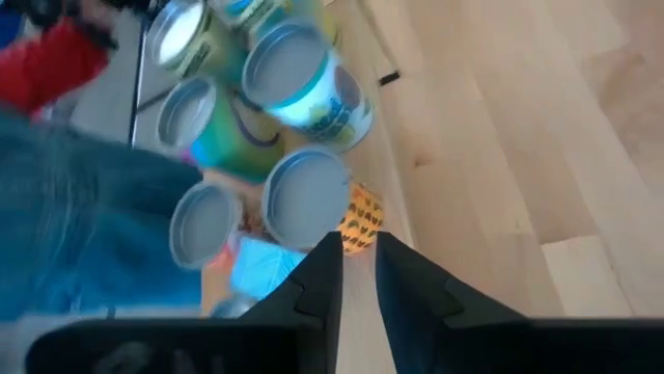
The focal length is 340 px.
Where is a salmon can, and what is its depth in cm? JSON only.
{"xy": [192, 45], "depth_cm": 25.7}
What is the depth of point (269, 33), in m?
0.230
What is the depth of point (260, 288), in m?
0.209
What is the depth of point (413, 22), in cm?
46.0
